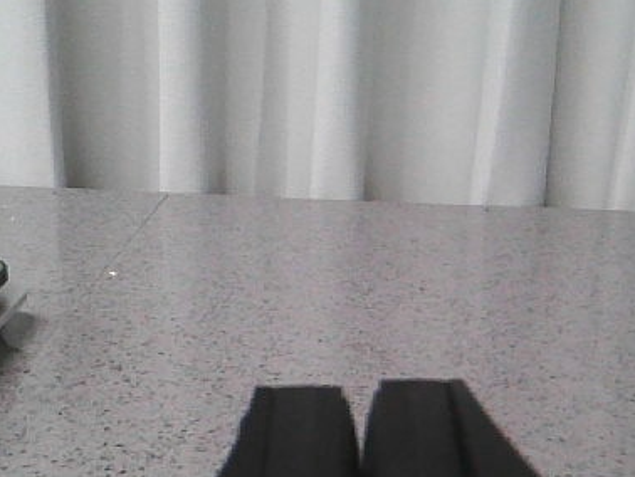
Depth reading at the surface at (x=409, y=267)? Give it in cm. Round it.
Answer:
approx. 56 cm
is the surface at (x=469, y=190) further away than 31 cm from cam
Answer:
yep
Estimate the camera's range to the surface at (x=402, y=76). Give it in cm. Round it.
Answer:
approx. 71 cm
